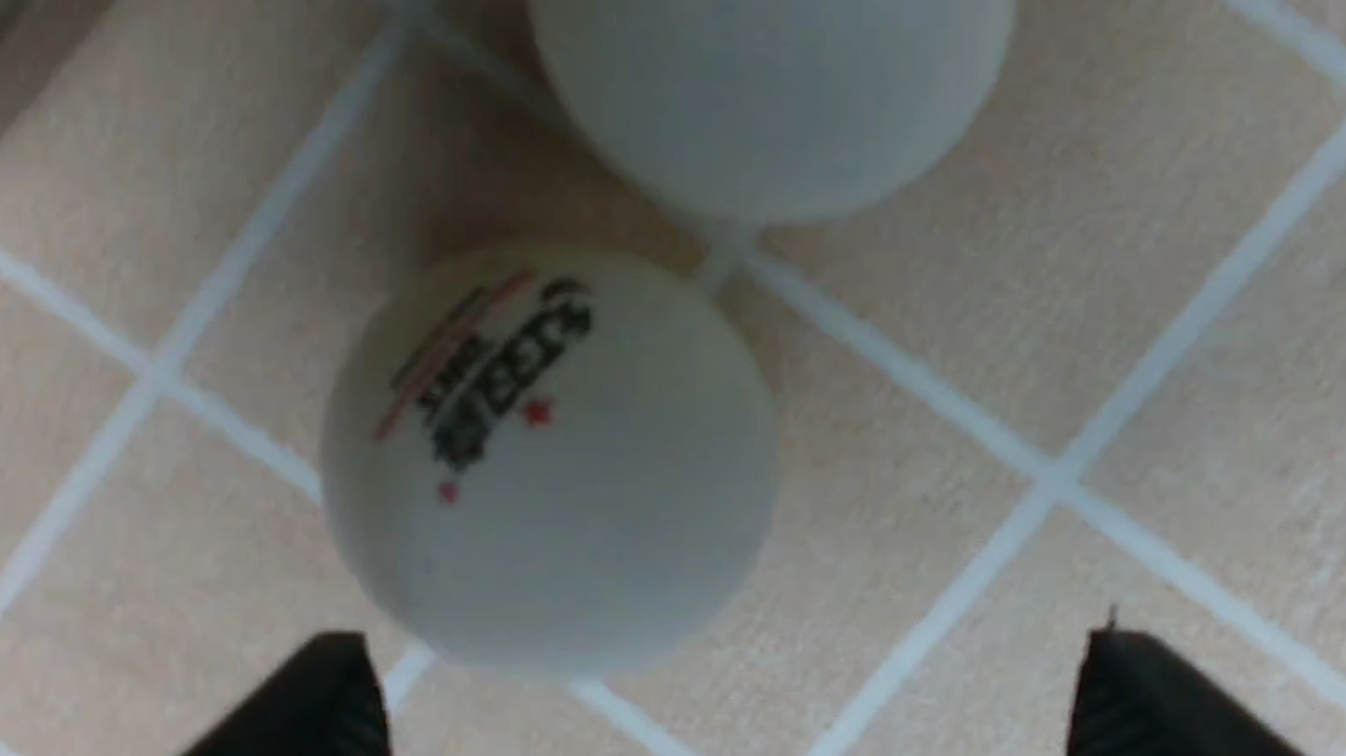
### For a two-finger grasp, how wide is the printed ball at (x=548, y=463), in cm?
4 centimetres

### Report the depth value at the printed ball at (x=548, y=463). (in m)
0.12 metres

